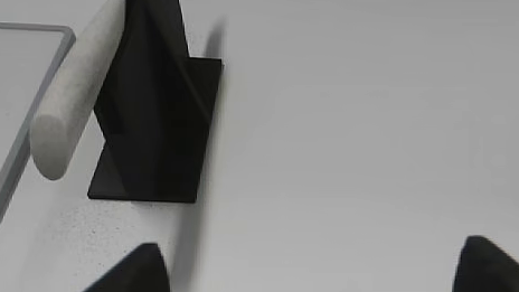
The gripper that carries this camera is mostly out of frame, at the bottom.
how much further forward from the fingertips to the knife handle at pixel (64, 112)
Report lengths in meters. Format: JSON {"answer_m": 0.150}
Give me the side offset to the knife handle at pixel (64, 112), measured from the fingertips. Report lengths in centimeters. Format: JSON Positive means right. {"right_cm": -11.5}
